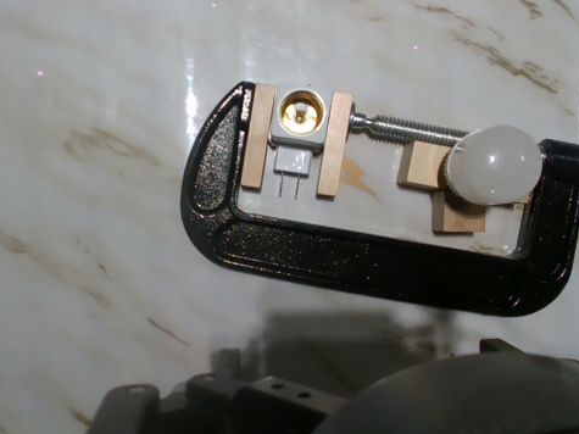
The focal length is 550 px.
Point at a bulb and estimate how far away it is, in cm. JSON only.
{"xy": [494, 159], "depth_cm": 34.0}
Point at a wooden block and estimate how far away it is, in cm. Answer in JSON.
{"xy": [456, 215], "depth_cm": 39.9}
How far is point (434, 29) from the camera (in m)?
0.422
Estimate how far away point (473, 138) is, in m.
0.348
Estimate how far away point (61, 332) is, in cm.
42.7
